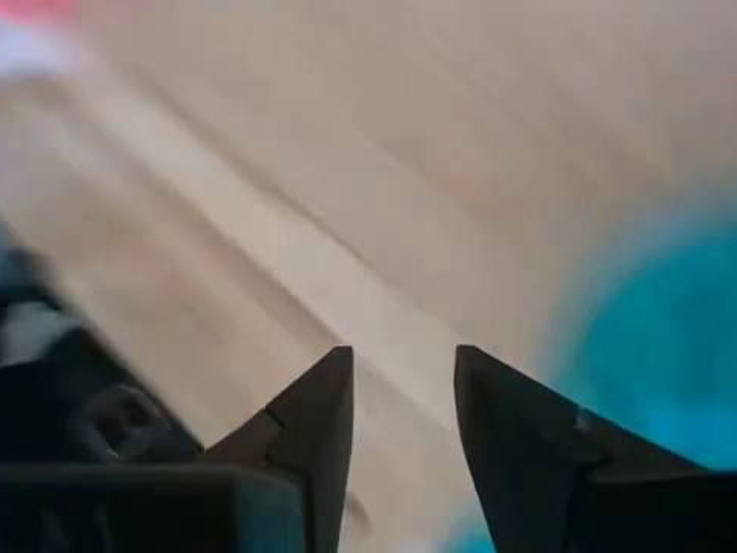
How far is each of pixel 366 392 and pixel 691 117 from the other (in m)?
0.173

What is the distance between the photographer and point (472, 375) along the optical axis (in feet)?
0.304

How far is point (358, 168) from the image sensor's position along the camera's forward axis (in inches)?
7.90

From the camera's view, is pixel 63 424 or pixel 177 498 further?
pixel 63 424

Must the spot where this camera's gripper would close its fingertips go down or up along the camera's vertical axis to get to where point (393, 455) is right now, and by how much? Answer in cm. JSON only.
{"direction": "down", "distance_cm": 7.2}

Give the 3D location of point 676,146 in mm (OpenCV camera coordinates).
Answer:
(87, -37, 142)

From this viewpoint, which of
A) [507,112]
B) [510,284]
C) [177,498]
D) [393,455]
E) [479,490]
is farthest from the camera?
[393,455]

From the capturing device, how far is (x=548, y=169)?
163 millimetres

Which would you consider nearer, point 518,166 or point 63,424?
point 518,166

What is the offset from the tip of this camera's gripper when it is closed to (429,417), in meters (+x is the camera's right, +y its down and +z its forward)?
(0.021, 0.046, 0.121)

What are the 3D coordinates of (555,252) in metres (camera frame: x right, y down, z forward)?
(0.063, -0.008, 0.171)

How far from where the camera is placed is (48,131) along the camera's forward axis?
0.314 m

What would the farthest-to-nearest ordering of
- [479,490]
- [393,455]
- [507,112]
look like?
[393,455] → [507,112] → [479,490]

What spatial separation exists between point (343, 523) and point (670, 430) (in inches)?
7.86

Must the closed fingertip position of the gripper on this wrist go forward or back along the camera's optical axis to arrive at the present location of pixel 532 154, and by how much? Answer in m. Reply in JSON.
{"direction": "forward", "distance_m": 0.054}

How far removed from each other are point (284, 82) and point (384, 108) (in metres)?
0.048

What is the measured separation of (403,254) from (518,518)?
13.7cm

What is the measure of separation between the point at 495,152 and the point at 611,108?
0.037 meters

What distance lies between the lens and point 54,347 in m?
0.418

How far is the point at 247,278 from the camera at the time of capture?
26.2 centimetres

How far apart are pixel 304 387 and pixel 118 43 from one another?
244mm

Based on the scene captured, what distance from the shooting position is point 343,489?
91mm

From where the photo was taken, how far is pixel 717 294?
0.150 meters

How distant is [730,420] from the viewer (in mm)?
161

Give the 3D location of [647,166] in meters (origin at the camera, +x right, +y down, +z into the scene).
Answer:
(0.081, -0.032, 0.148)

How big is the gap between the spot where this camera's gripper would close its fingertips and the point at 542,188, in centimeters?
9.0

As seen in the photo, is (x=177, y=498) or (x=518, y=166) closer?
(x=177, y=498)
